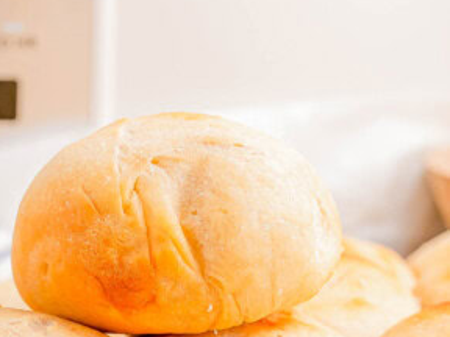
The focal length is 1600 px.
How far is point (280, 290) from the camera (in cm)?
35.2
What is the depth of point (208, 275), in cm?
34.6
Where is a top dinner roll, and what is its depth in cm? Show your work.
Pixel: (175, 228)
Edge pixels: (16, 237), (338, 219)
Span in pixels = √((338 - 16)² + (237 - 219)²) = 323 px
Actual span ≈ 7.1 cm
Distance = focal length · actual span / span in pixels = 1600 · 7.1 / 323 = 35.2 cm
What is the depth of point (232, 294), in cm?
34.8
